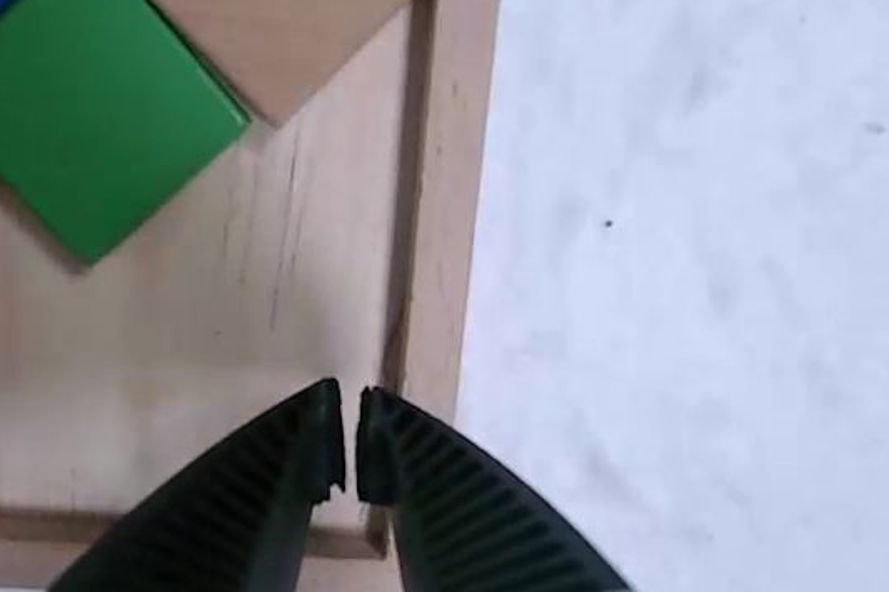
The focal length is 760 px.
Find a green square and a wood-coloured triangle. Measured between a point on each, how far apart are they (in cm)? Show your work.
Green square: pixel (82, 99), depth ≈ 11.6 cm
Wood-coloured triangle: pixel (276, 24), depth ≈ 11.5 cm
Gap in the image plane ≈ 3.2 cm
Depth gap = 11.6 − 11.5 = 0.1 cm
Straight-line distance = √(gap in the image plane² + depth gap²) = √(3.2² + 0.1²) = 3.2 cm
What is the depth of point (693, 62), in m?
0.127
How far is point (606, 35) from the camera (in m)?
0.125
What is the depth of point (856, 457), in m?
0.148
